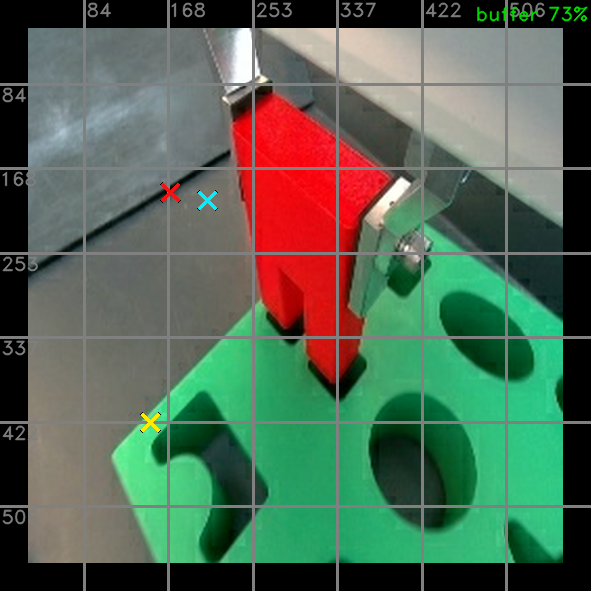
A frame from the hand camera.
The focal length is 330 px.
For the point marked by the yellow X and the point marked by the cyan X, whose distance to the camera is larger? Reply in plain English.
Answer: The point marked by the cyan X is more distant.
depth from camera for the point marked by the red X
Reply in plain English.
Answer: Its depth is about 358 mm.
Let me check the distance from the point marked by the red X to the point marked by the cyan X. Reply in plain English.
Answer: roughly 45 mm
